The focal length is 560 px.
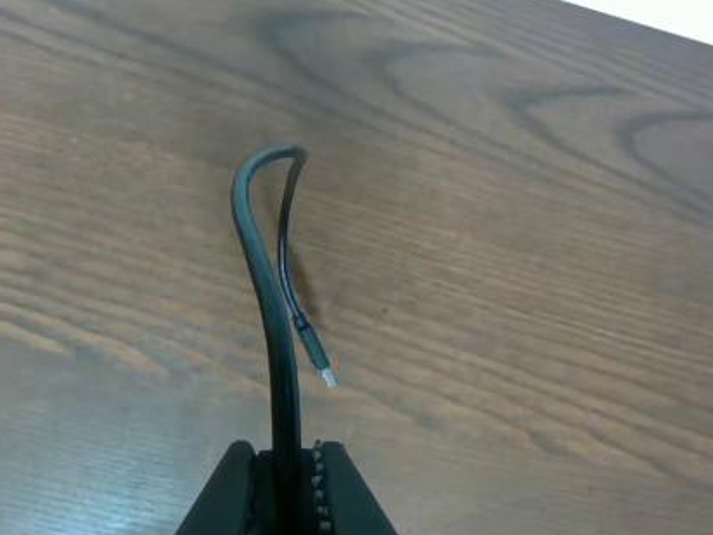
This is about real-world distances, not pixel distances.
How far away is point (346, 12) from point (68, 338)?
30.5 cm

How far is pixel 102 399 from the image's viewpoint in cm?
32.4

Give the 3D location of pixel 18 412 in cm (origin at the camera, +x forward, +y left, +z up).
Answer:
(31.0, 20.1, -8.6)

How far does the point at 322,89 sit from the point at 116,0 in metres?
0.158

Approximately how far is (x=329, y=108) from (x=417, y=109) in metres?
0.066

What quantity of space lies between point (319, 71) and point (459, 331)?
0.209 m

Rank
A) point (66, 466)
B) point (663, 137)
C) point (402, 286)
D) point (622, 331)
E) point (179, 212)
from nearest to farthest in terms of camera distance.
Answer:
point (66, 466) < point (179, 212) < point (402, 286) < point (622, 331) < point (663, 137)

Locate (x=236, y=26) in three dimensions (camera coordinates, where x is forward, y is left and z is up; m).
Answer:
(0.399, 0.087, 0.174)

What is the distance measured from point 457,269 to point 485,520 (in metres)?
0.165

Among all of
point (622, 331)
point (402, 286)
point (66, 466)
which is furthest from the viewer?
point (622, 331)

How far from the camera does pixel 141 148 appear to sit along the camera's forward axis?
1.189ft

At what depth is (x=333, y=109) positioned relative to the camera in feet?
1.328

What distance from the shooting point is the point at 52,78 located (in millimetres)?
356

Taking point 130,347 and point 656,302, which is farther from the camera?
point 656,302

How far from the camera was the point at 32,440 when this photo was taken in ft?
1.012

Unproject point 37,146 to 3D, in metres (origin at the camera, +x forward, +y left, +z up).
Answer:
(0.344, 0.208, 0.079)

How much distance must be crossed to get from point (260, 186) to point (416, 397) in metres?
0.175

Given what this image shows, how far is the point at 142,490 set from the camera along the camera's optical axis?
32.0 cm

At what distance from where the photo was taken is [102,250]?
0.342 m

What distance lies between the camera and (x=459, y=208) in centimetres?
41.4

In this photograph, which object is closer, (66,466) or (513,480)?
(66,466)

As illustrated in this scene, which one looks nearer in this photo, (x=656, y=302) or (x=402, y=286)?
(x=402, y=286)

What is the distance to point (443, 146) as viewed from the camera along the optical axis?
42.1 centimetres
